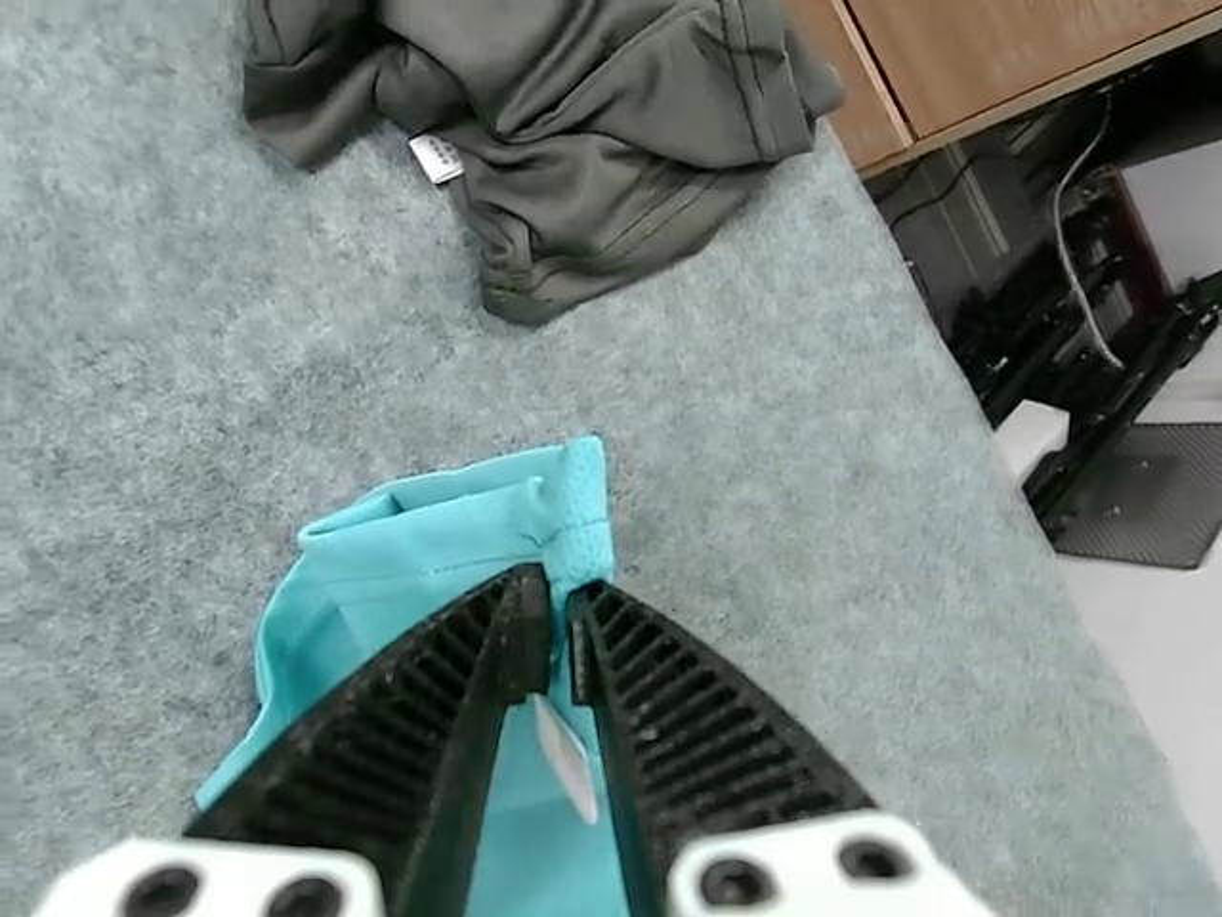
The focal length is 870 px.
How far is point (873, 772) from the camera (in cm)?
36.0
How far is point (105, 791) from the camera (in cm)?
22.5
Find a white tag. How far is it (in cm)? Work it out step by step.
Location: (440, 161)
Opposite edges: (424, 134), (451, 178)
Size in the image = √((451 − 424)² + (178 − 134)²) = 52 px
Real size ≈ 1.6 cm
Depth = focal length × real size / size in the image = 870 × 1.6 / 52 = 26.8 cm
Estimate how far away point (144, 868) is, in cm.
7.2
